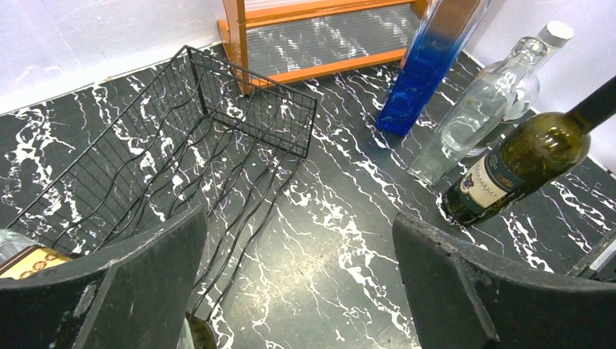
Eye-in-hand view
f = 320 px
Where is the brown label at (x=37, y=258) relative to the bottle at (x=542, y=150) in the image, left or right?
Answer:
left
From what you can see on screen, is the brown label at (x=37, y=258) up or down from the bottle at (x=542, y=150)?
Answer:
down
